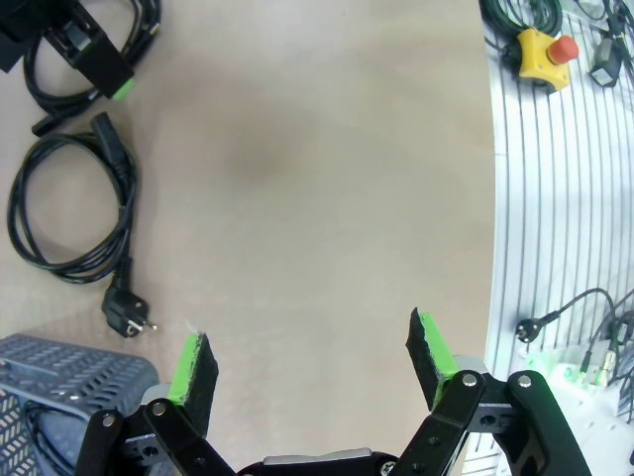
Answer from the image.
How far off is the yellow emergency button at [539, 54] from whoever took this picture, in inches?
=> The yellow emergency button at [539, 54] sits about 15.5 in away.
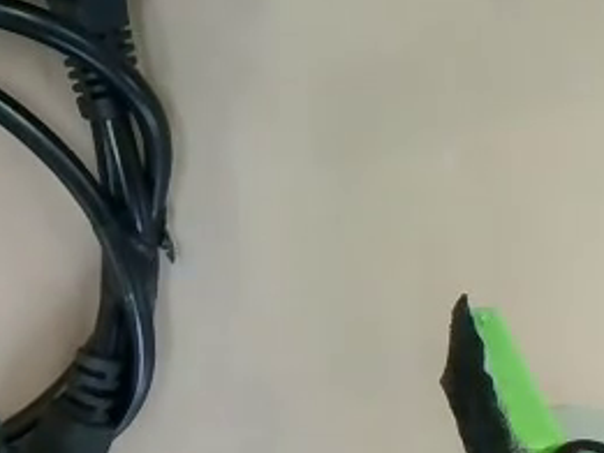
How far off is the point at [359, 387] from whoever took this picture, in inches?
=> The point at [359, 387] sits about 9.0 in away.
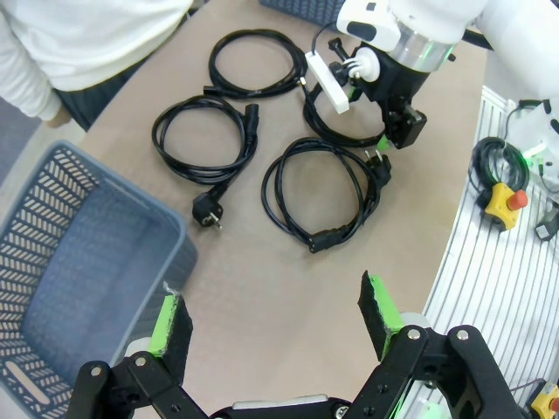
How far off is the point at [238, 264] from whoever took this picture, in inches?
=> The point at [238, 264] sits about 16.3 in away.
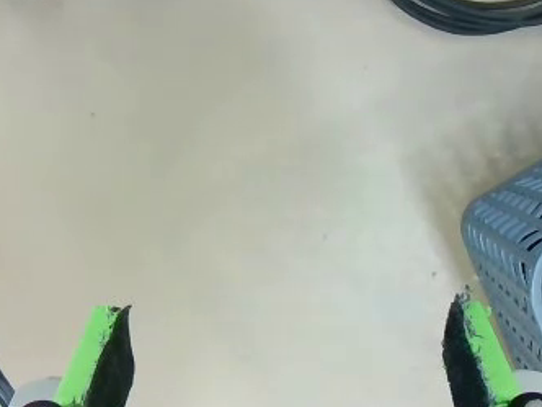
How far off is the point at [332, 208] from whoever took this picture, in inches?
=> The point at [332, 208] sits about 13.3 in away.
